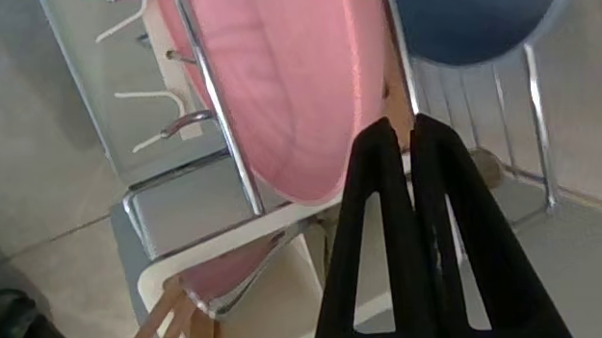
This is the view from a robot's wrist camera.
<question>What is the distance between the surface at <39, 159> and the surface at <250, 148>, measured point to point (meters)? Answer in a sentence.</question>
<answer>The direct distance between the surface at <39, 159> and the surface at <250, 148> works out to 0.579 meters.</answer>
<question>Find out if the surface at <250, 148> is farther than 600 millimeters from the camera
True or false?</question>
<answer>False.</answer>
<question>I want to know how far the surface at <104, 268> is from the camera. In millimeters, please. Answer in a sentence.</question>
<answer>The distance between the lens and the surface at <104, 268> is 848 millimeters.</answer>
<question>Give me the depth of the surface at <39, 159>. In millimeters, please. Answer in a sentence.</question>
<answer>The distance from the camera to the surface at <39, 159> is 806 millimeters.</answer>
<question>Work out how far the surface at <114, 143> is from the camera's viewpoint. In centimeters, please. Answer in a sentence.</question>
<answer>The estimated depth of the surface at <114, 143> from the camera is 66.3 centimeters.</answer>
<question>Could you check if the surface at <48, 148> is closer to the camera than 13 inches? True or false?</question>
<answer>False.</answer>
